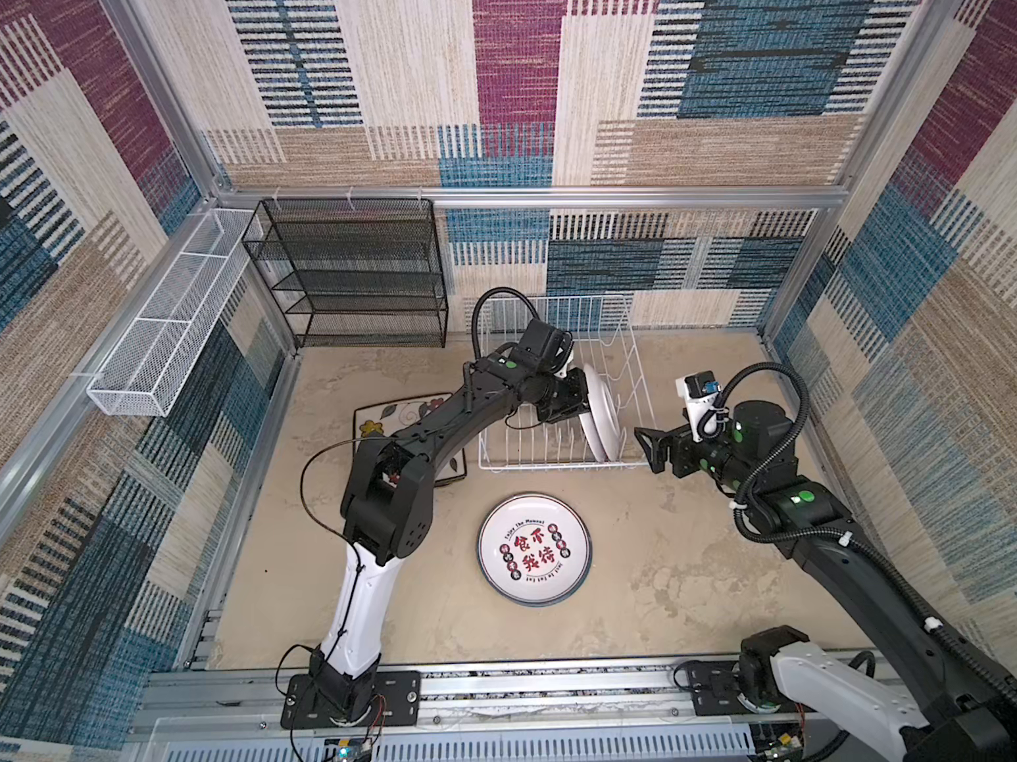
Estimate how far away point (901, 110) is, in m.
0.832
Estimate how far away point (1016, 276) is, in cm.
64.6
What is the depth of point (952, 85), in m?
0.738
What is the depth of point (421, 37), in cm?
75.7
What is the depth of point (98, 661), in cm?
68.3
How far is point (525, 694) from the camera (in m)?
0.770
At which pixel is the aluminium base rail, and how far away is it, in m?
(615, 713), 0.741 m
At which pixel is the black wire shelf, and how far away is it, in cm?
(343, 271), 111.2 cm
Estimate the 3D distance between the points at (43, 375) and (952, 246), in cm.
124.5
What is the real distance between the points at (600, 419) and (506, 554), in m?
0.290
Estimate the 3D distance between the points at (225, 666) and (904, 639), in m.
0.900
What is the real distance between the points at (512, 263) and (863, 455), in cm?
79.9
